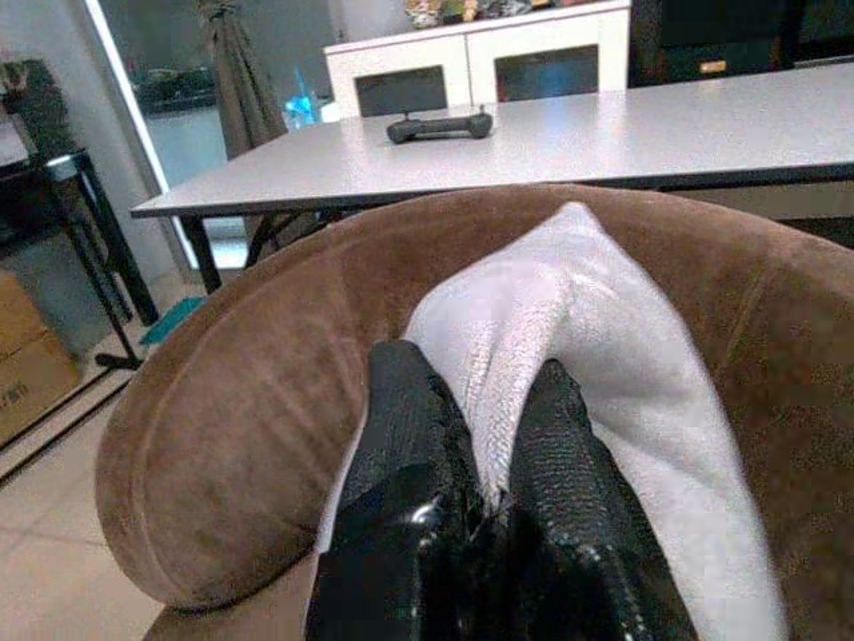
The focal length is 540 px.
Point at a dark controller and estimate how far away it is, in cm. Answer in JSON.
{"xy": [438, 127], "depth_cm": 103.4}
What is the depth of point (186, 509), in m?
0.562
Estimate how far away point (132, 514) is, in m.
0.546
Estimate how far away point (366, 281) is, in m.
0.657
